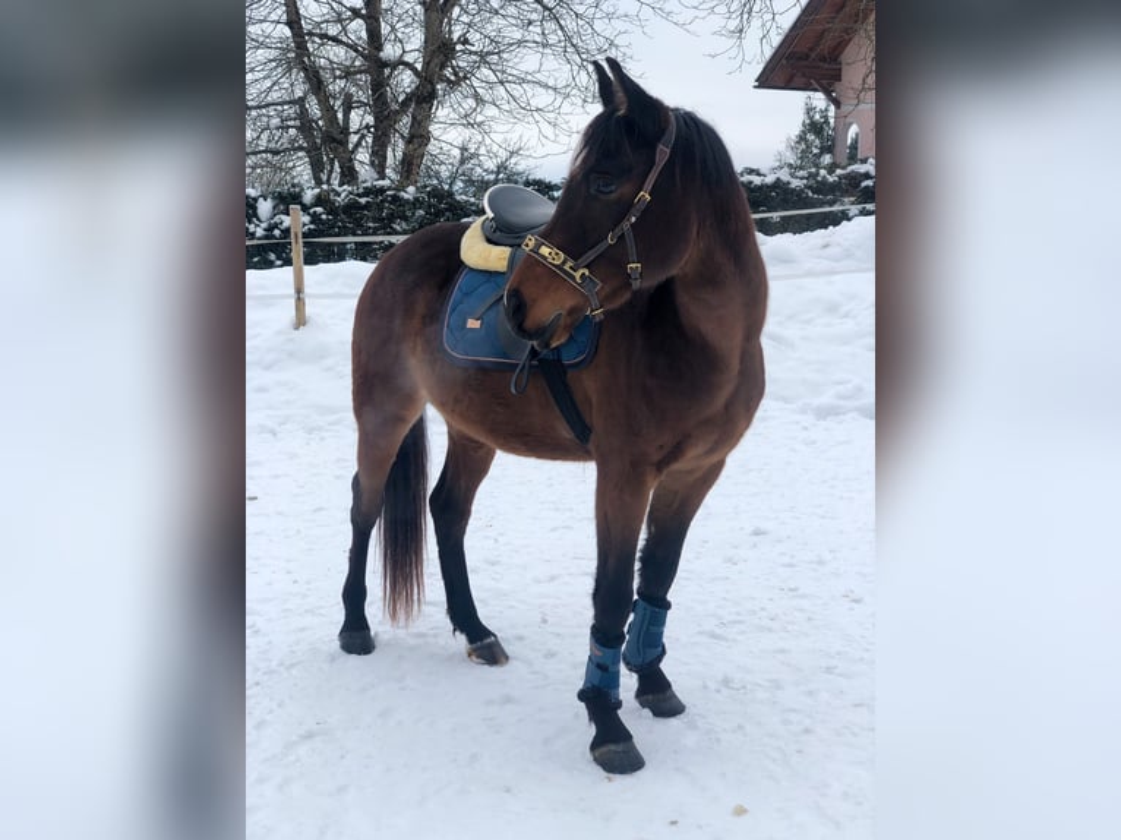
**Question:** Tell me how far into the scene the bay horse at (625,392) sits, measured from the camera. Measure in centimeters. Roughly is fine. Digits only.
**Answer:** 325

